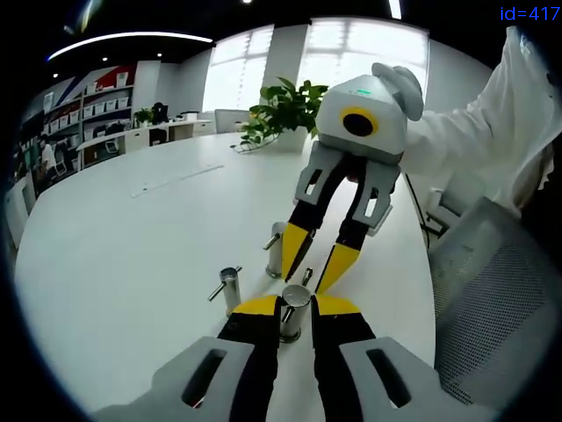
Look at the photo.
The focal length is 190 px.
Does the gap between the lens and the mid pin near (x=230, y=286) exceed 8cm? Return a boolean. True
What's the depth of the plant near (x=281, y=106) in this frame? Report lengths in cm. 72.8cm
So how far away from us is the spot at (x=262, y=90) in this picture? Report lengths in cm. 73.7cm
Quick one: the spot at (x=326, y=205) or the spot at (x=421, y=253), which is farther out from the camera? The spot at (x=421, y=253)
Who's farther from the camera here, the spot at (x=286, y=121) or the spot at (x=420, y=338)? The spot at (x=286, y=121)
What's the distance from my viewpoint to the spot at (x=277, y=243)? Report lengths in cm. 18.2cm
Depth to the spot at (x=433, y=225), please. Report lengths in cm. 192.7cm
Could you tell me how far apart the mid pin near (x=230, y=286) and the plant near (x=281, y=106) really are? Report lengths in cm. 80.4cm
